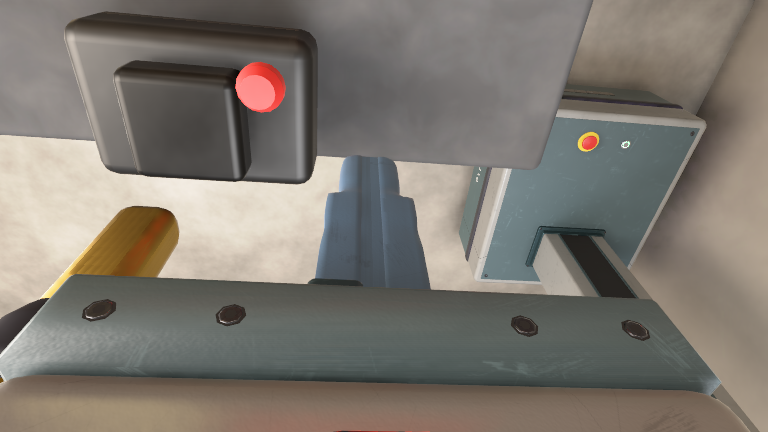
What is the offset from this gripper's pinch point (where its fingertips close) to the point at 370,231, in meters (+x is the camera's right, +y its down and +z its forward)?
(0.003, 0.019, -0.047)

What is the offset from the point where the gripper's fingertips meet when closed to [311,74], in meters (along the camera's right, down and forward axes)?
(-0.034, -0.065, 0.072)

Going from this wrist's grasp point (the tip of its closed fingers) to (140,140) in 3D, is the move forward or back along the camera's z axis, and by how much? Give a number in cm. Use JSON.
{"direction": "forward", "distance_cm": 5.6}

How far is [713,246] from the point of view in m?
1.125

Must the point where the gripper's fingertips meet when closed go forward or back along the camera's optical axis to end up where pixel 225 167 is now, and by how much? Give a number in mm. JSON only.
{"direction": "forward", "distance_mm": 66}

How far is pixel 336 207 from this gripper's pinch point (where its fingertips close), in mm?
42

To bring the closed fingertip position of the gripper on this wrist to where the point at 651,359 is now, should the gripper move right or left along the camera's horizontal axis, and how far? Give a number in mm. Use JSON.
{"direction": "right", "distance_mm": 51}

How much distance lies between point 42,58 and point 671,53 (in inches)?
52.46

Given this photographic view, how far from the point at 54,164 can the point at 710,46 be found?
1843mm

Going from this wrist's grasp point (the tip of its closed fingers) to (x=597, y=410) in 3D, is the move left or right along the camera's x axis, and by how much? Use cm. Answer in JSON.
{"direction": "right", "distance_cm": 3.7}

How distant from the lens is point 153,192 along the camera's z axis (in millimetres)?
1274

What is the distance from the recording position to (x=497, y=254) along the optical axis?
1126mm

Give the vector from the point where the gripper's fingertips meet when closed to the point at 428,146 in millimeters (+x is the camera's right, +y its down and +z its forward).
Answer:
(41, -40, 165)

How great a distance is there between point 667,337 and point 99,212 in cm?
154.8

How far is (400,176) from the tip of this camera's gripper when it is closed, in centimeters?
112.2

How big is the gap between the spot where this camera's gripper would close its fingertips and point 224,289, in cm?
9.6

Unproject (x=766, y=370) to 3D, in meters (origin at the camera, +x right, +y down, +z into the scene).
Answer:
(0.884, 0.357, 0.967)

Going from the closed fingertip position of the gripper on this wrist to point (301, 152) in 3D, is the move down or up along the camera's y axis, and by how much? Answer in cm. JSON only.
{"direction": "up", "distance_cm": 2.4}

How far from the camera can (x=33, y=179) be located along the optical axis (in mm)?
1235

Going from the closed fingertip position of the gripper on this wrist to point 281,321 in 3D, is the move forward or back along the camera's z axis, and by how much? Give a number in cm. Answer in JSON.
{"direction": "back", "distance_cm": 9.4}
